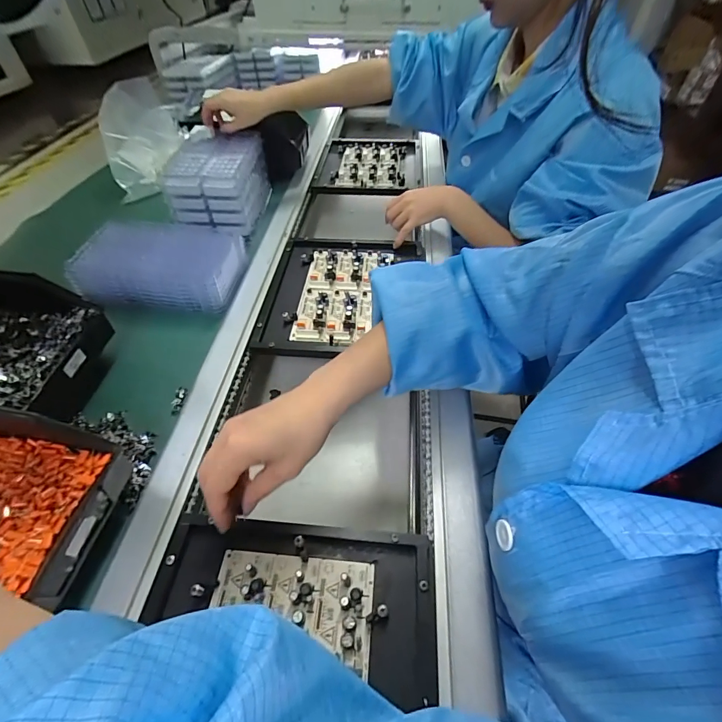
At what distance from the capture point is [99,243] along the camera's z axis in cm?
52.7

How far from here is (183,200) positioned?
0.591 meters

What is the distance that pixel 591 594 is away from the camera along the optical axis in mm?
199

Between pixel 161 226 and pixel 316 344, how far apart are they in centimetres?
30.3

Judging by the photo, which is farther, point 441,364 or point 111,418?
point 111,418

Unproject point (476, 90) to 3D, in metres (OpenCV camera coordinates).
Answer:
(0.176, -0.413, 0.566)

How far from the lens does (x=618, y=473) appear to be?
0.655 feet

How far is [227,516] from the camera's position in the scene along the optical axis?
30.1 centimetres

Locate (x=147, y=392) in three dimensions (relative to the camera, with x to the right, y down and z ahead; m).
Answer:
(-0.260, 0.039, 0.453)

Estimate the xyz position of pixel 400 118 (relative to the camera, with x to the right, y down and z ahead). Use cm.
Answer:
(6.9, -42.5, 65.0)

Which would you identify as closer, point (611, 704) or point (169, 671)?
point (169, 671)

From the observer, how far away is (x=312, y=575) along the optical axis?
1.066ft

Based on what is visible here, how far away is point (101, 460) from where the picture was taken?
324mm

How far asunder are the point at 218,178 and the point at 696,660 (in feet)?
2.280

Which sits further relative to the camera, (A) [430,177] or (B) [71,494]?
(A) [430,177]

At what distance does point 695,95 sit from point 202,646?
1923 millimetres

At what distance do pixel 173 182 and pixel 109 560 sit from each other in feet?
1.701

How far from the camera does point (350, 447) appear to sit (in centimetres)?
50.8

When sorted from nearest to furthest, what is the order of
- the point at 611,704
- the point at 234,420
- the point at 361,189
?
the point at 611,704 → the point at 234,420 → the point at 361,189

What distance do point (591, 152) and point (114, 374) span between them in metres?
0.644

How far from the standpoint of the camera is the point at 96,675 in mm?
130

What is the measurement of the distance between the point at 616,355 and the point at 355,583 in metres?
0.271

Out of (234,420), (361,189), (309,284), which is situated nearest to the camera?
(234,420)
